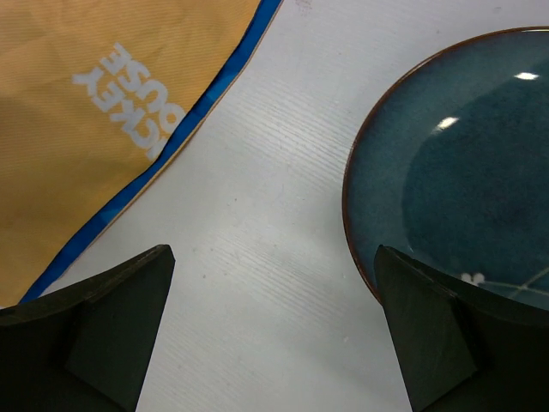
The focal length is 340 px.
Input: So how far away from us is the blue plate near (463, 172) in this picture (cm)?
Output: The camera is 23.2cm from the blue plate near (463, 172).
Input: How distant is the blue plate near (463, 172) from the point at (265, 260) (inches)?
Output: They're about 6.3in apart.
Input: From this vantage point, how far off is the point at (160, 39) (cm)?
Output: Roughly 29.7cm from the viewpoint.
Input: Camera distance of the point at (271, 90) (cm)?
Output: It's 27.3cm away.
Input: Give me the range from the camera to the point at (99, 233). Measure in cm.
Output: Around 31.9cm.
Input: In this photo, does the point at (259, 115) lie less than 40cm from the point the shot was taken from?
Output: Yep
